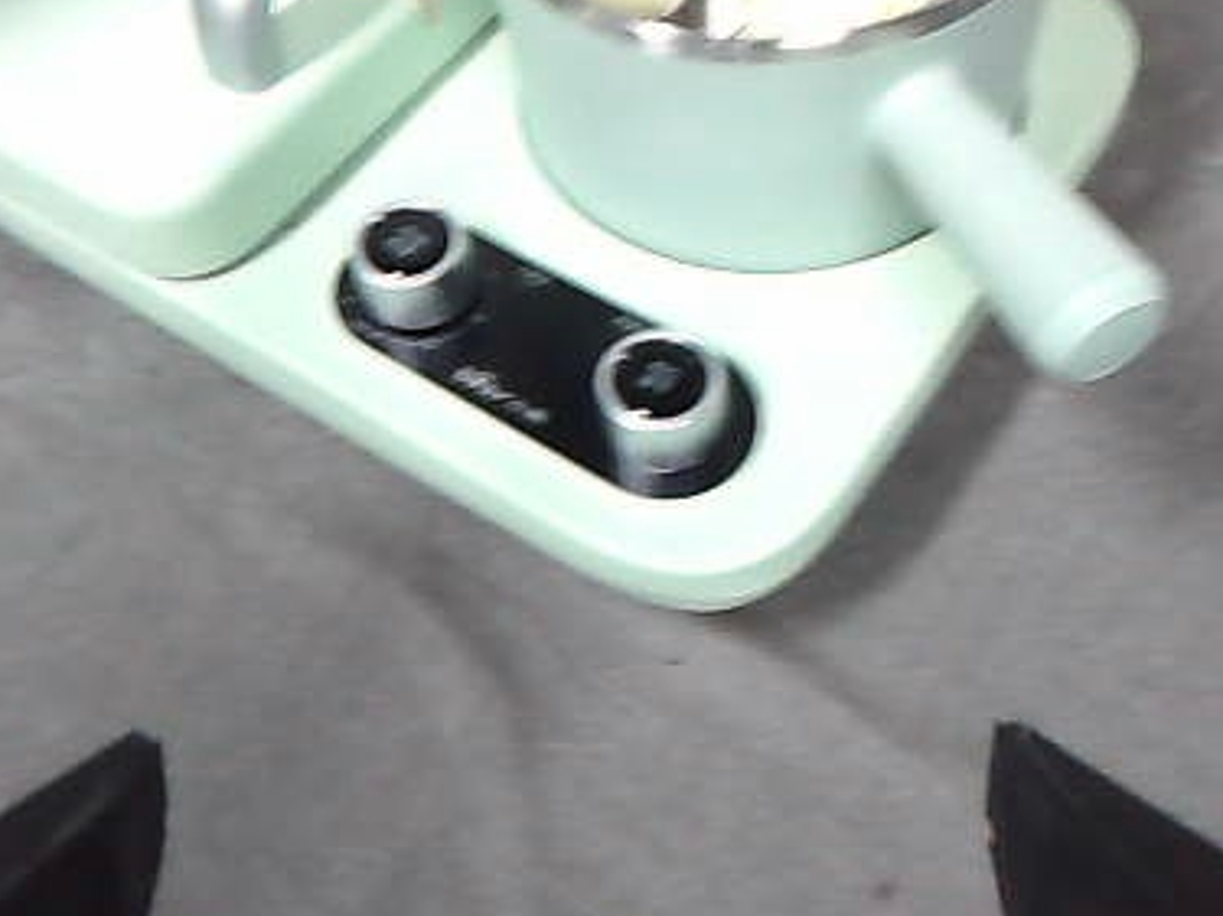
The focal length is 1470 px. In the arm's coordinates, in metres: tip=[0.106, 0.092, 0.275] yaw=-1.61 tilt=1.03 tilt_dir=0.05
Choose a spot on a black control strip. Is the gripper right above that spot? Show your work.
Black control strip: pixel (516, 356)
Going straight down, the gripper lands: below the picture
Error right in the picture ≈ -0.043 m
Error up in the picture ≈ 0.210 m
Picture right, in the arm's axes = (cos(yaw), sin(yaw)) = (cos(-1.61), sin(-1.61)) = (-0.039, -0.999)
Picture up, in the arm's axes = (-sin(yaw), cos(yaw)) = (0.999, -0.039)
Move = error right · picture right + error up · picture up = -0.043 · (-0.039, -0.999) + 0.210 · (0.999, -0.039) = (0.211, 0.035) m
New position = tip + move = (0.106, 0.092) + (0.211, 0.035) = (0.317, 0.127) m
Distance to move = √(0.211² + 0.035²) = 0.214 m
Lined up (within 0.02 m)? 0.214 ≥ 0.02, so no
